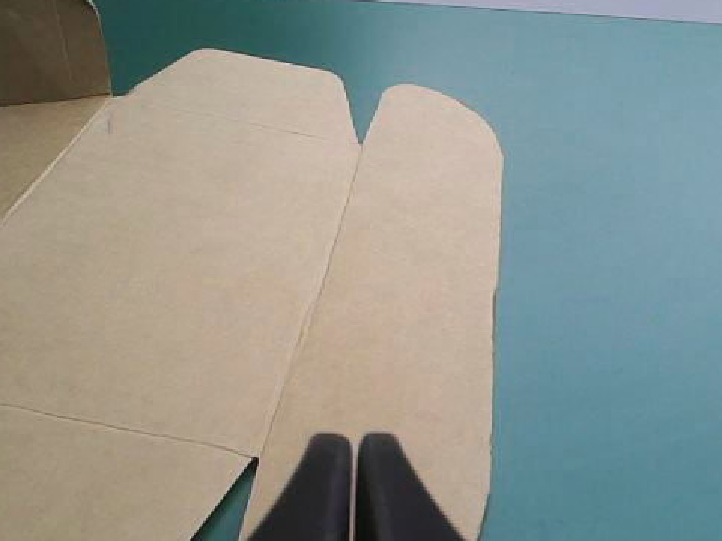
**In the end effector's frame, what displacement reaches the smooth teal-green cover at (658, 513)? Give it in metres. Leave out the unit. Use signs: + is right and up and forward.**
0.126, -0.120, 0.151

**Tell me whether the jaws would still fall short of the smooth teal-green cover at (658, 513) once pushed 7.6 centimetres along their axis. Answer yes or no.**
Yes

